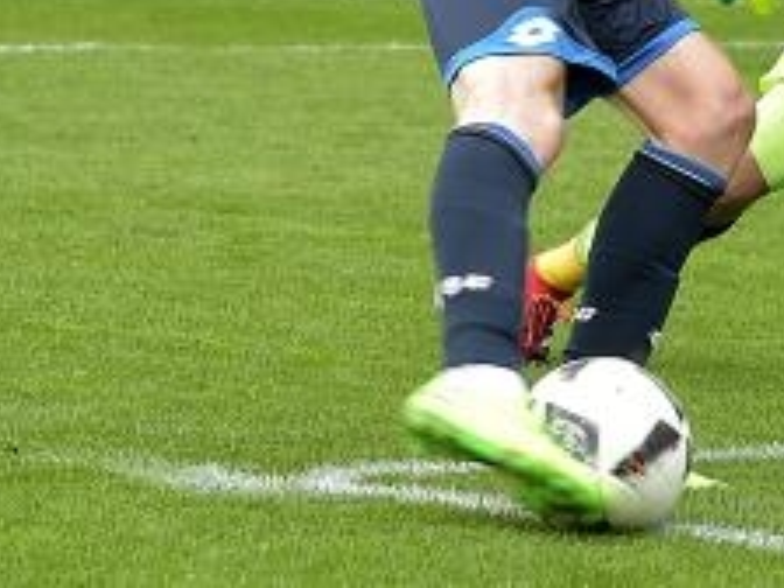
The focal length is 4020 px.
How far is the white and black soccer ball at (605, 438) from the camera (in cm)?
624.2
